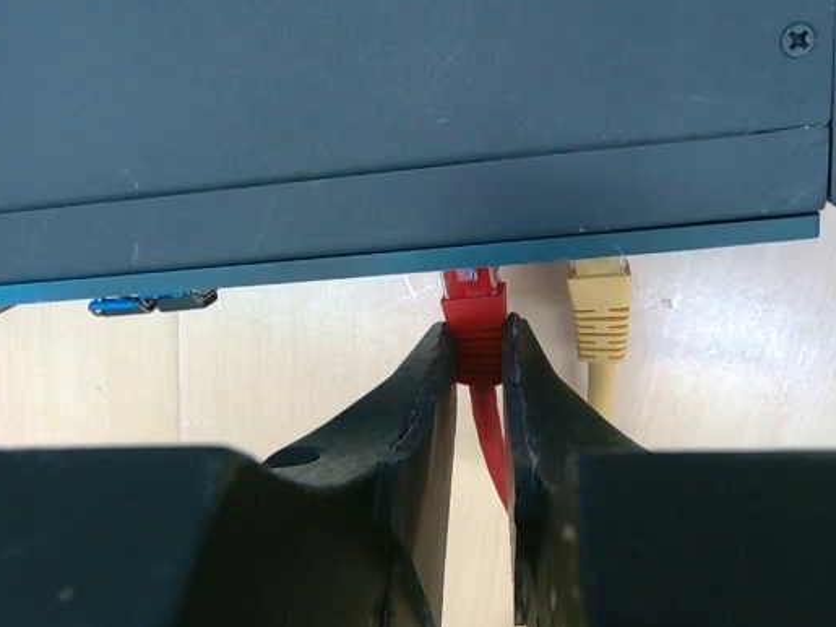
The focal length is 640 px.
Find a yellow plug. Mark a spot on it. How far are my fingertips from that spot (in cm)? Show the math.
Where the fingertips would meet: at (482, 334), depth ≈ 14.9 cm
Yellow plug: at (596, 283), depth ≈ 13.5 cm
Ahead = object depth - fingertip depth = 13.5 - 14.9 = -1.4 cm
Right of the fingertips ≈ 2.4 cm
Down from the fingertips ≈ -1.3 cm
Distance = sqrt(ahead^2 + right^2 + down^2) = sqrt((-1.4)^2 + 2.4^2 + (-1.3)^2) = 3.1 cm
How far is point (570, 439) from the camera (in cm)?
7.9
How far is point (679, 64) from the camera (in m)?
0.108
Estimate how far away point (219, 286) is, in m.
0.131
